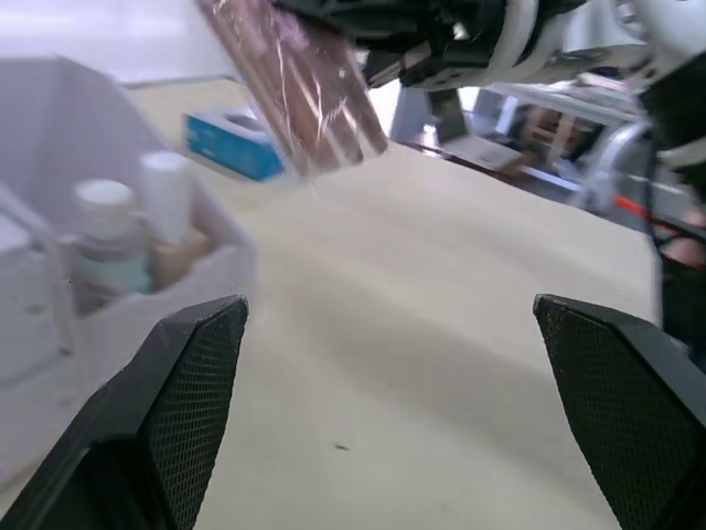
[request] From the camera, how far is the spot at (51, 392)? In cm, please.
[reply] 18.6 centimetres, roughly.
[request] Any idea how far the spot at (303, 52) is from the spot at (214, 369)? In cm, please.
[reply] 14.3 centimetres or so.
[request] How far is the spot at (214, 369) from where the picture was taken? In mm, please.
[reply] Somewhere near 79 millimetres.
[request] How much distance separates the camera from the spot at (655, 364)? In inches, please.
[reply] The camera is 2.6 inches from the spot at (655, 364).
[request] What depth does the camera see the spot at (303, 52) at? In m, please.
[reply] 0.175 metres or so.
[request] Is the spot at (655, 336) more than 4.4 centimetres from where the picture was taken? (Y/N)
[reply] Y
